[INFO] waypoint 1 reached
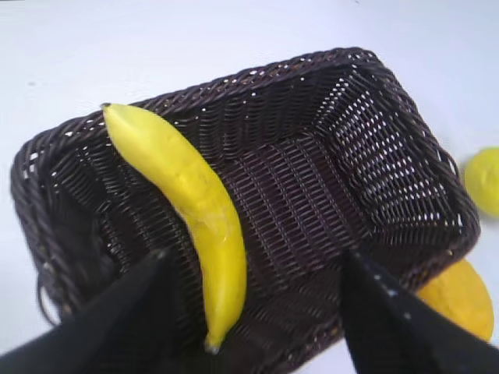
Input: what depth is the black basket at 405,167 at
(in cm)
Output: around 30.1 cm
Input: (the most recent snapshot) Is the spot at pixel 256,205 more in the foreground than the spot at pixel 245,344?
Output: nope
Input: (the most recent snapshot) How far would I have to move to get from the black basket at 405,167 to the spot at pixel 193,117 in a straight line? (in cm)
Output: around 16.8 cm
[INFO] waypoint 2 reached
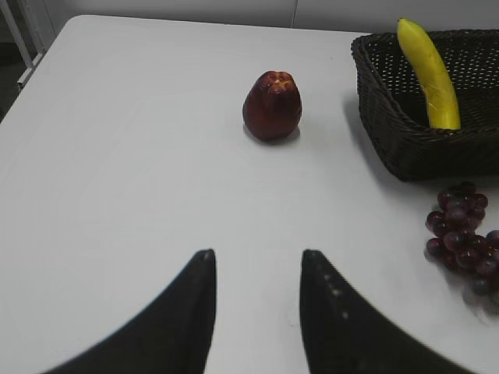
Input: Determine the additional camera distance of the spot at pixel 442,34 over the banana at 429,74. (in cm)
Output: around 6.7 cm
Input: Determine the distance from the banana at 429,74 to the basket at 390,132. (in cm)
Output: around 8.6 cm
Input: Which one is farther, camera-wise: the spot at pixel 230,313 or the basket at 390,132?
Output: the basket at 390,132
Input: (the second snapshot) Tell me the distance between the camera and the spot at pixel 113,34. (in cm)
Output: around 61.0 cm
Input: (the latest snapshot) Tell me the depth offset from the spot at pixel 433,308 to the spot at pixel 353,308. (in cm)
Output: around -26.8 cm
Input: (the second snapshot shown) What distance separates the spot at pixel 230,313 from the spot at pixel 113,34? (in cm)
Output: around 48.2 cm
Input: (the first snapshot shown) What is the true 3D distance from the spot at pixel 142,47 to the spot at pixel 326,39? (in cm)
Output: around 19.8 cm
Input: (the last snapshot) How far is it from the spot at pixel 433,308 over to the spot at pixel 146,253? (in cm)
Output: around 27.2 cm
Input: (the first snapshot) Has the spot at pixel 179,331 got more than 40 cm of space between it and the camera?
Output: nope
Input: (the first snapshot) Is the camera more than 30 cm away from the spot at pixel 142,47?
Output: yep
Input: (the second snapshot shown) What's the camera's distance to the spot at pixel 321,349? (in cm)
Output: around 9.6 cm
